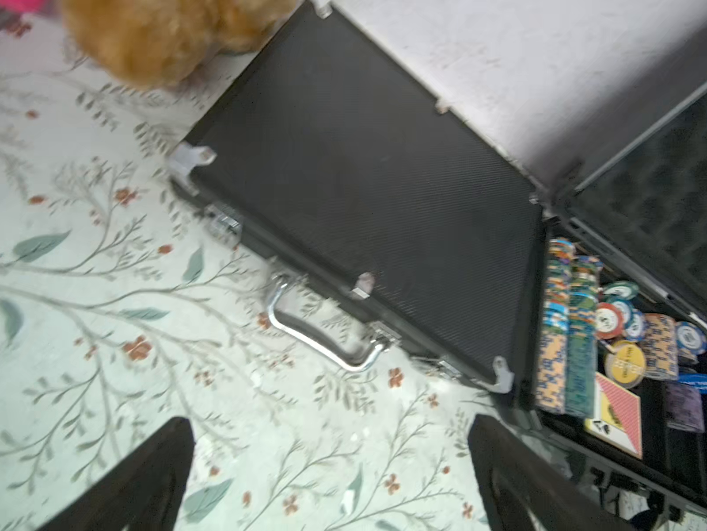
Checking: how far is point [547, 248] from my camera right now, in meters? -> The depth is 0.323 meters.
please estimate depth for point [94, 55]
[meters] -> About 0.161 meters.
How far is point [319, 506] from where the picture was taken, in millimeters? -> The camera is 220 millimeters from point [319, 506].
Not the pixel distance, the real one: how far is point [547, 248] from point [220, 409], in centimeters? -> 33.9 centimeters or so.
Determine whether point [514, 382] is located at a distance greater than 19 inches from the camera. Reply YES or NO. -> NO
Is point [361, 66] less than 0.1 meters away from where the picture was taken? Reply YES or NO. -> NO
